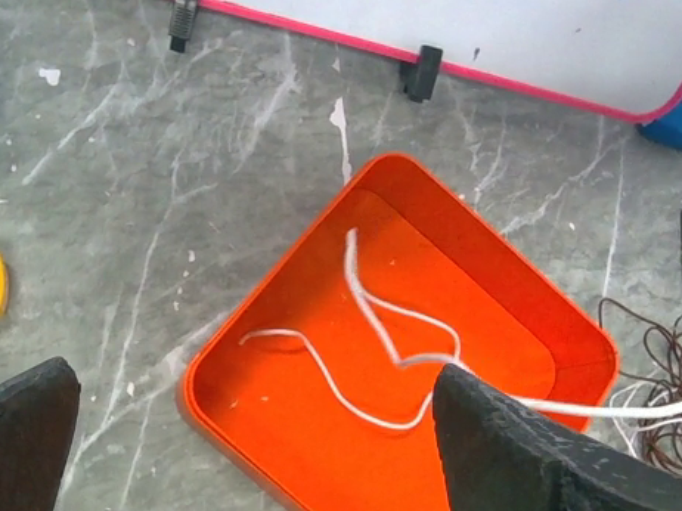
Prompt: Right or left: which way to slide the gripper toward the blue eraser at (x=678, y=130)?
Response: Right.

Prompt: For alignment with the orange tray at (x=352, y=473), would you move the gripper left or right?
Response: Right.

Prompt: Depth estimate for the blue eraser at (x=678, y=130), please. No need to be exact. Don't use digits.
Response: Four hundred fifty-four millimetres.

Prompt: What's the camera depth reading for the orange tray at (x=352, y=473)? No need to be exact. Don't use digits.
Response: Three hundred sixty-two millimetres.

